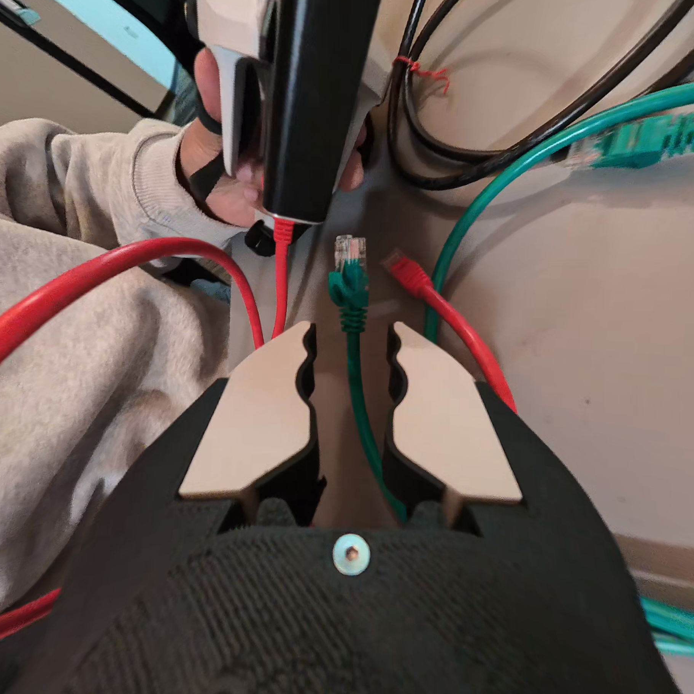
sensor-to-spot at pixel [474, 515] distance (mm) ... 60
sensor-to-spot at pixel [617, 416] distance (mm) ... 104
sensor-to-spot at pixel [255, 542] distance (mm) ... 53
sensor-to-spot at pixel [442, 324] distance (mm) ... 150
